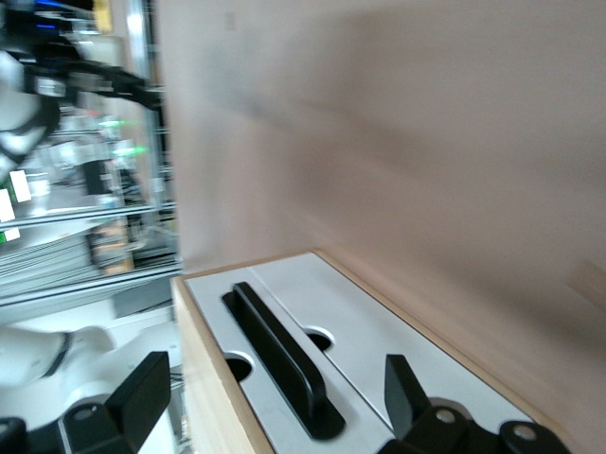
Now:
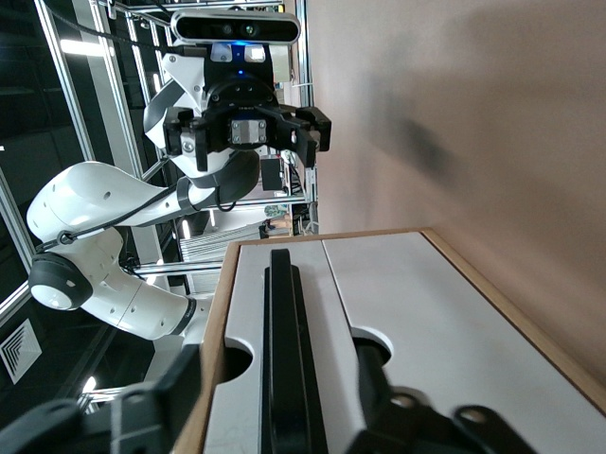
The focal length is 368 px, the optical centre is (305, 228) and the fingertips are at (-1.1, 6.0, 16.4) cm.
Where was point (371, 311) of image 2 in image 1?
[310, 315]
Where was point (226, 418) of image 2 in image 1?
[260, 398]
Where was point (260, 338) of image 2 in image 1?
[248, 348]
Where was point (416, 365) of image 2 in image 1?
[350, 345]
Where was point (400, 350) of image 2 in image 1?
[337, 337]
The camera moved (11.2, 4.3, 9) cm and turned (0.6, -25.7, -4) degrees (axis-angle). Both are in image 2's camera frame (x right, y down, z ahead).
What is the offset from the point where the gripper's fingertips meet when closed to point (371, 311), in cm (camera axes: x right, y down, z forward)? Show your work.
In image 1: (310, 315)
Lens distortion: small
With the camera's turn undone = (310, 315) rotated by (-0.6, 25.7, 4) degrees = (481, 336)
Disparity in x = 481 - 371 = 110 px
Pixels from centre = 481 - 305 = 176 px
Depth = (focal length * move right - pixels from centre * move ahead) / disparity = (368 * 11.2 - 176 * 9) / 110 = (4121.6 - 1584) / 110 = 2537.6 / 110 = 23.1 cm
Right of the camera = (x - centre x) * depth / focal length = (371 - 305) * 23.1 / 368 = 4.1 cm
Down from the camera = (y - centre y) * depth / focal length = (311 - 228) * 23.1 / 368 = 5.2 cm
From the fingertips = (right, down, depth) - fingertips = (4.1, 5.2, 23.1) - (-1.1, 6.0, 16.4) = (5.2, -0.8, 6.7) cm
Between the fingers? no
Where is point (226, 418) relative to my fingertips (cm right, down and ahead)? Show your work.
In image 1: (260, 398)
Lens distortion: small
With the camera's turn undone = (260, 398) rotated by (-0.6, 25.7, 4) degrees = (417, 412)
Disparity in x = 417 - 226 = 191 px
Pixels from centre = 417 - 305 = 112 px
Depth = (focal length * move right - pixels from centre * move ahead) / disparity = (368 * 11.2 - 112 * 9) / 191 = (4121.6 - 1008) / 191 = 3113.6 / 191 = 16.3 cm
Right of the camera = (x - centre x) * depth / focal length = (226 - 305) * 16.3 / 368 = -3.5 cm
Down from the camera = (y - centre y) * depth / focal length = (418 - 228) * 16.3 / 368 = 8.4 cm
From the fingertips = (right, down, depth) - fingertips = (-3.5, 8.4, 16.3) - (-1.1, 6.0, 16.4) = (-2.4, 2.4, -0.1) cm
Between the fingers? no
